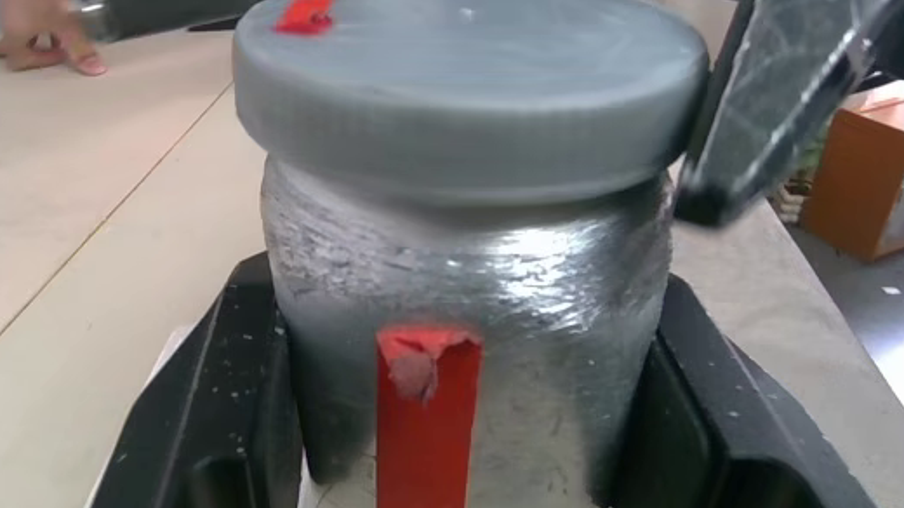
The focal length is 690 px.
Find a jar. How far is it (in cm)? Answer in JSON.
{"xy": [471, 136], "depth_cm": 5.3}
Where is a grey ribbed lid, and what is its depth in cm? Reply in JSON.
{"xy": [445, 87], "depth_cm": 5.4}
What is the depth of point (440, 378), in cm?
6.1
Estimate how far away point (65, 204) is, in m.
0.428
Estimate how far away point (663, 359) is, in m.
0.069
